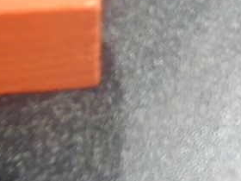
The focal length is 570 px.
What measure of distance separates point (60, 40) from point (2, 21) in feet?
0.04

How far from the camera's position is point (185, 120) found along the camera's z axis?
4.26 inches

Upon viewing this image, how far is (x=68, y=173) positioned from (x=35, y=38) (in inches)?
1.04

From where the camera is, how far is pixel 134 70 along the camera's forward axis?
11.3 centimetres

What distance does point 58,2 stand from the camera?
3.39 inches

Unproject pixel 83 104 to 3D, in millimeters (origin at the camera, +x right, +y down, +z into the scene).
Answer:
(-7, 3, 110)

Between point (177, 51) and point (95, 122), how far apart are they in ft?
0.07

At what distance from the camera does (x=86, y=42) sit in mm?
96

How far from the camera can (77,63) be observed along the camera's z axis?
0.10 metres

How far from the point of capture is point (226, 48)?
0.378 feet

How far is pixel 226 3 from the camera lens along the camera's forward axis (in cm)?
12.0

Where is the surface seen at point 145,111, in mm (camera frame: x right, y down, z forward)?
(5, 4, 109)

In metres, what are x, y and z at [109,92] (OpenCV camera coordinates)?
(-0.002, 0.000, 0.111)

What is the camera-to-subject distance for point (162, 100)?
11.0 cm

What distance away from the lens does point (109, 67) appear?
0.11 m

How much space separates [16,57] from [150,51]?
0.097ft

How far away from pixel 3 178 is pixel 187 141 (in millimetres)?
35

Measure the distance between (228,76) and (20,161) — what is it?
1.72 inches
